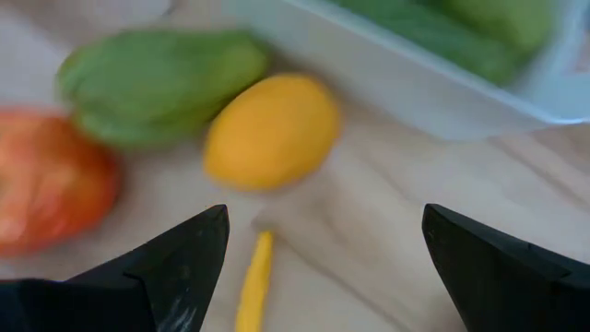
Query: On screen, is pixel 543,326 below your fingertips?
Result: yes
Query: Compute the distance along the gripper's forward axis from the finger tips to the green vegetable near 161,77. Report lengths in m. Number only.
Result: 0.047
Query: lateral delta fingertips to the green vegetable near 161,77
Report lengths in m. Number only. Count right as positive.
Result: -0.074
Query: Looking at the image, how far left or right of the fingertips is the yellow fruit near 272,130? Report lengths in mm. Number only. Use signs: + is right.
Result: -24
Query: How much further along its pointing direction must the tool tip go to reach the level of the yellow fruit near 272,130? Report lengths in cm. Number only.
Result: 4.7
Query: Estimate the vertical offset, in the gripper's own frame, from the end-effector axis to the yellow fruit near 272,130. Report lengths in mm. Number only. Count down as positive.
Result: -22
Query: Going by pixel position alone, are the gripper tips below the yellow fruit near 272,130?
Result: yes
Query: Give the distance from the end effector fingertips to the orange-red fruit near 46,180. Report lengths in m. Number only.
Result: 0.131
